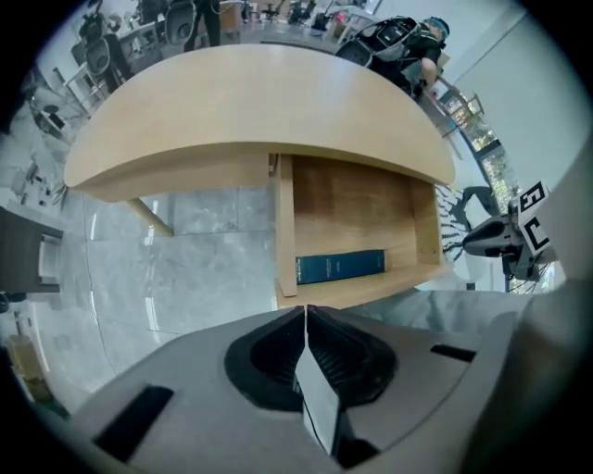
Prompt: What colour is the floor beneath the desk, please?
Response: Light grey

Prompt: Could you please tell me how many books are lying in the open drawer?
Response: One book

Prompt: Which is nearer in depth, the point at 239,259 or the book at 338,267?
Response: Of the point at 239,259 and the book at 338,267, the shallower in depth is the book at 338,267.

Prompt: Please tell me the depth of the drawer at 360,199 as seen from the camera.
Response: The estimated depth of the drawer at 360,199 from the camera is 24.5 centimeters.

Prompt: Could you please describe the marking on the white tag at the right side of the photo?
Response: It has bold black and white blocky shapes, like a printed square marker.

